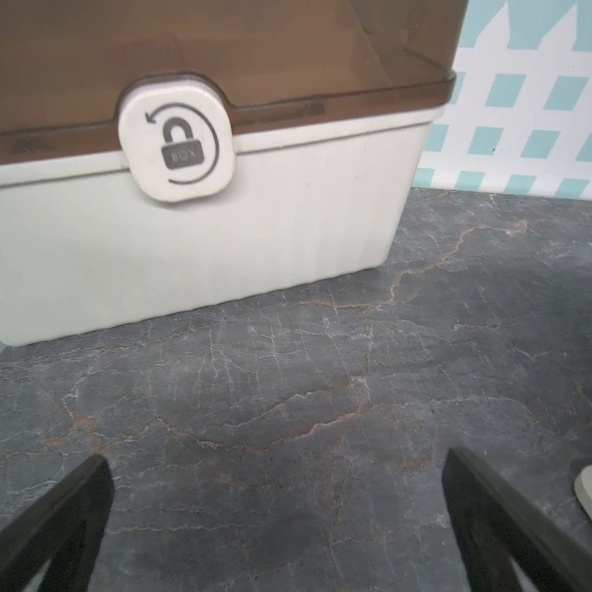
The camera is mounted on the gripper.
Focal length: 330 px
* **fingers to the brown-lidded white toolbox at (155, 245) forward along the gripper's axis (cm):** 13.2
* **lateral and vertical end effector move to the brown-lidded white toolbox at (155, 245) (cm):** left 7.4; up 1.7
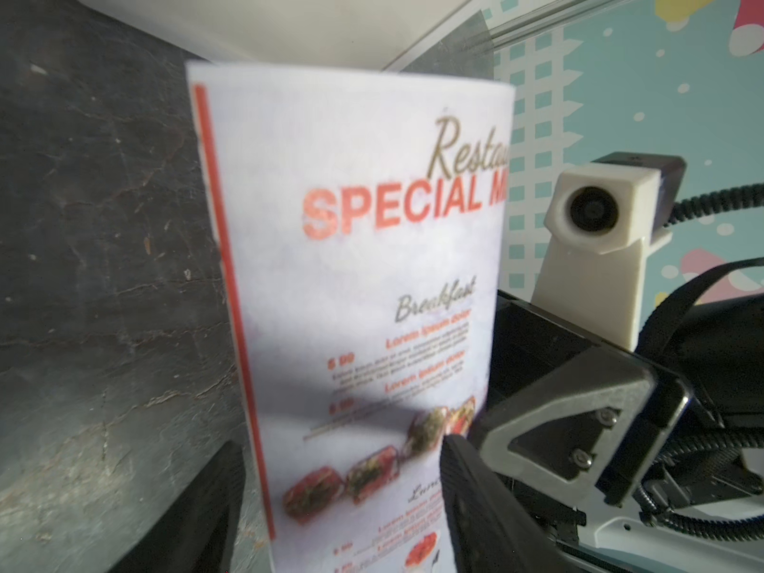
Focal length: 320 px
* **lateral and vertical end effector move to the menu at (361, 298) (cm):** right 0.5; up 5.1
